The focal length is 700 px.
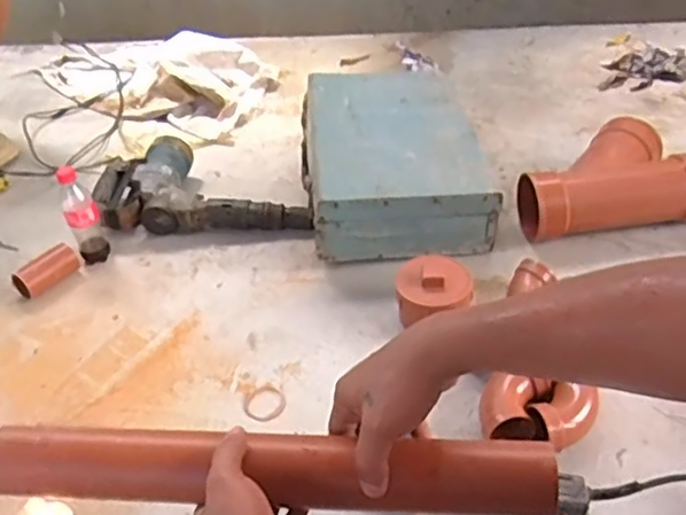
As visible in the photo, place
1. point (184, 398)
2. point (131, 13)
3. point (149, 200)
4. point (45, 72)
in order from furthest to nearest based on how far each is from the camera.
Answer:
point (131, 13) > point (45, 72) > point (149, 200) > point (184, 398)

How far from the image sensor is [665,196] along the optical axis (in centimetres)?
107.9

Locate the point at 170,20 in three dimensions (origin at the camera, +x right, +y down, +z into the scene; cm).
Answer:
(-52.0, -71.5, 208.0)

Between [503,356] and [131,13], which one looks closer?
[503,356]

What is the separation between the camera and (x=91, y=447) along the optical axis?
21.63 inches

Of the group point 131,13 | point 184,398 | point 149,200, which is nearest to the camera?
point 184,398

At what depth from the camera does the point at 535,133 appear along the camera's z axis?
1370mm

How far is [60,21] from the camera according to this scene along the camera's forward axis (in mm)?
2177

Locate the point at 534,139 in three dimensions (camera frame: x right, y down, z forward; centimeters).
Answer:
(36.5, -22.6, 135.0)

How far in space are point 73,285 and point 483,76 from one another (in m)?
0.99

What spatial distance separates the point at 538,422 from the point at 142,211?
0.77 meters

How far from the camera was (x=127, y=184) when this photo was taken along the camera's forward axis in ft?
4.30

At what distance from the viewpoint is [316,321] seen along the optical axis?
106.3 cm

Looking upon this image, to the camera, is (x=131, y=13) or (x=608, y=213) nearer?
(x=608, y=213)

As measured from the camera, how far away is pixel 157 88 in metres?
1.60

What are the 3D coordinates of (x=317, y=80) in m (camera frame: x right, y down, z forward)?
(-0.052, -0.353, 1.394)

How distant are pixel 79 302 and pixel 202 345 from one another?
0.856 ft

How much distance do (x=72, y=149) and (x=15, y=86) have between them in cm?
45.7

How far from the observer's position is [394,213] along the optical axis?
1.08m

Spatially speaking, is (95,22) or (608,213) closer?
(608,213)

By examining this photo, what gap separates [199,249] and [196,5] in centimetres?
112.6

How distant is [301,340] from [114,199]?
1.709 ft

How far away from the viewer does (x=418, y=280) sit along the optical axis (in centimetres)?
99.6
